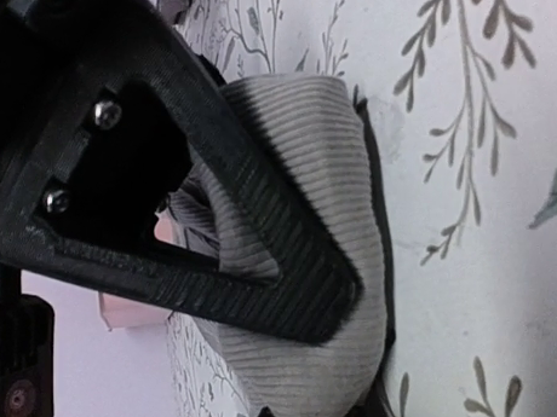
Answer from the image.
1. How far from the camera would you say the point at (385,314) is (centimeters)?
8.6
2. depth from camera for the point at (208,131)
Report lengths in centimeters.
8.0
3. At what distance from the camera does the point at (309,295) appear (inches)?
3.1
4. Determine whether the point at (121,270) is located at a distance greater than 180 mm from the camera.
No
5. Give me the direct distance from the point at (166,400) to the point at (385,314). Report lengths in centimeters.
58.5
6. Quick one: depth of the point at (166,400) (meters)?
0.567
